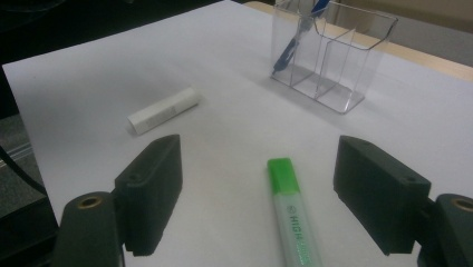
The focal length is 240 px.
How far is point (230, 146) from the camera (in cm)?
27.0
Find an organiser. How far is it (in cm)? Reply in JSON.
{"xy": [330, 41], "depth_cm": 25.9}
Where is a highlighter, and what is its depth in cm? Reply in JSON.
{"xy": [299, 246], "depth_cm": 17.8}
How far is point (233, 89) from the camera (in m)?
0.345
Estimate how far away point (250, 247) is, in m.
0.193
